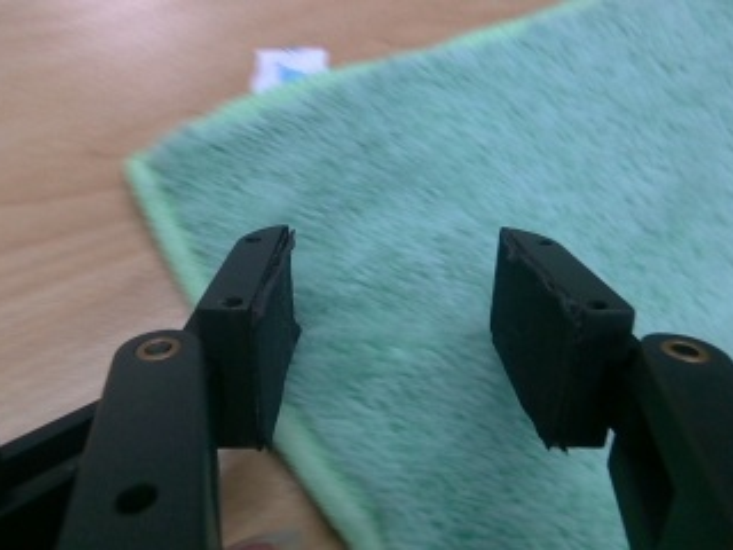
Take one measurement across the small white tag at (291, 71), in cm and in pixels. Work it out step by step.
Physical size ≈ 2.1 cm
Opposite edges: (255, 71), (326, 71)
Apparent size = 326 − 255 = 71 px
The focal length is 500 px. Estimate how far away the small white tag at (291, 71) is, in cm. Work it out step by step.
Distance from the camera = focal length × physical size ÷ apparent size = 500 × 2.1 ÷ 71 = 14.8 cm
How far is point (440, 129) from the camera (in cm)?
14.1
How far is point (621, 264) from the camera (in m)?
0.128
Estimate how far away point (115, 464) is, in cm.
5.2
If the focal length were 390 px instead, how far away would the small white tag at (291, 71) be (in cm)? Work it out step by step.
Distance from the camera = focal length × physical size ÷ apparent size = 390 × 2.1 ÷ 71 = 11.5 cm
